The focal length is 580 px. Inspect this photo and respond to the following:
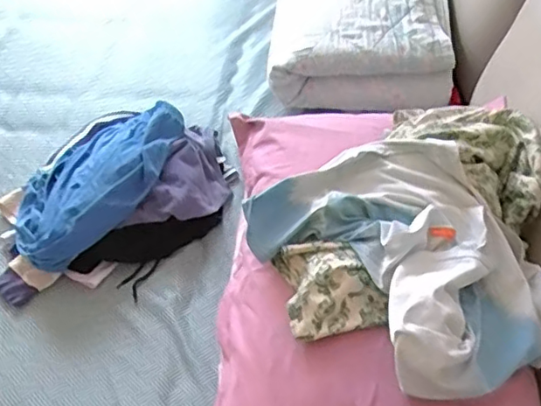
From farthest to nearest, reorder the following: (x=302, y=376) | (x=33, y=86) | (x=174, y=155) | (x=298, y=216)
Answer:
(x=33, y=86) > (x=174, y=155) > (x=298, y=216) > (x=302, y=376)

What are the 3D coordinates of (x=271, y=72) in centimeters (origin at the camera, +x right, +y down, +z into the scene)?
(0.2, -30.3, 134.5)

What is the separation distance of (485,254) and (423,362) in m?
0.200

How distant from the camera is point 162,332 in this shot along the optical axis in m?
1.058

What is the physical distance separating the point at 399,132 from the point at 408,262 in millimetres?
272

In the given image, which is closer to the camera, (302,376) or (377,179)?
(302,376)

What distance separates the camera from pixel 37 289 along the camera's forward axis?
3.571 ft

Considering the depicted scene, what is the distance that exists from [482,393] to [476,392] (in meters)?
0.014

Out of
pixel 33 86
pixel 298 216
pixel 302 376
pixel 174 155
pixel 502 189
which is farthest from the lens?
pixel 33 86

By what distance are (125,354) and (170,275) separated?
177mm

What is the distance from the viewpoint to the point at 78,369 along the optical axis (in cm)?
102.4

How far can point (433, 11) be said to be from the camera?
1.323m

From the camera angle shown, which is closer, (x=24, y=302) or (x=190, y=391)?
(x=190, y=391)

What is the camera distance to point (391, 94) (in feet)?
4.360

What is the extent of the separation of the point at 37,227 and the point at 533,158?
2.881ft

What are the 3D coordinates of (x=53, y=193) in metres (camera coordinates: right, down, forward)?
(-0.415, -0.018, 1.111)

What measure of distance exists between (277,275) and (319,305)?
3.89 inches

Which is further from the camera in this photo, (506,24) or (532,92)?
(506,24)

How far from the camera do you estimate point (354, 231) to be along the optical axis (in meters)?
0.762

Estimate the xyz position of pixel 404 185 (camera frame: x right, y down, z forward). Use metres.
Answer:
(0.182, -0.025, 0.800)

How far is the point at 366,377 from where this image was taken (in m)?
0.683

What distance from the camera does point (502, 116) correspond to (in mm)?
955

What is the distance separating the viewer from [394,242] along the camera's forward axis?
0.716m
